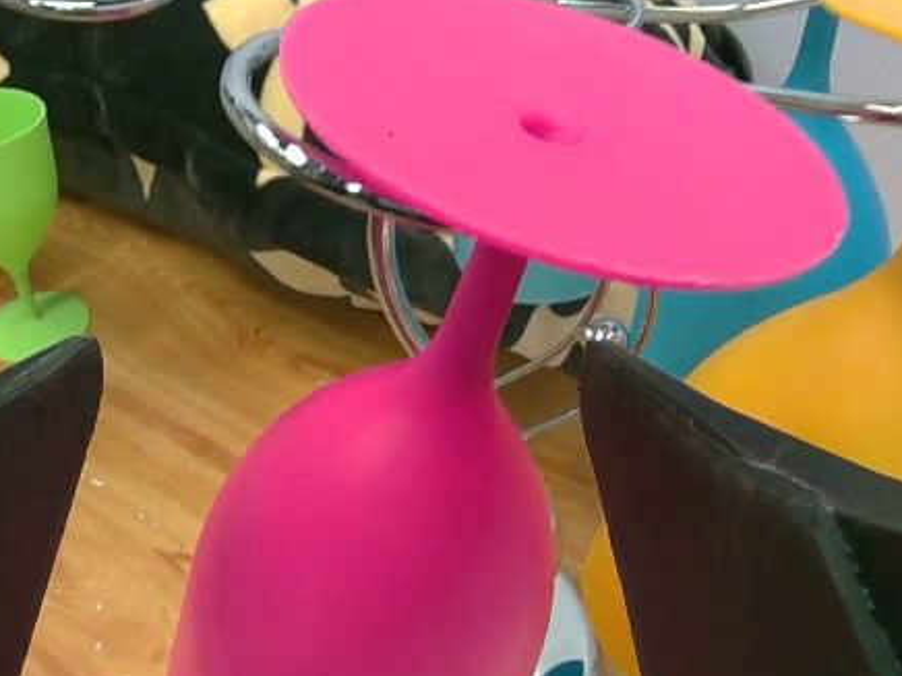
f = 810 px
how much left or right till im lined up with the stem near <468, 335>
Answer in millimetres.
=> Roughly 22 mm to the right for the stem near <468, 335>.
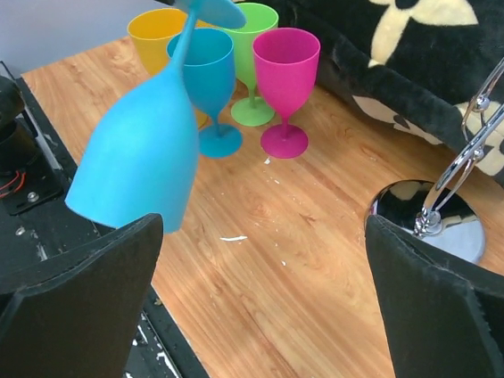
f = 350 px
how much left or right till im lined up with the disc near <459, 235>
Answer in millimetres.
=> Roughly 229 mm to the right for the disc near <459, 235>.
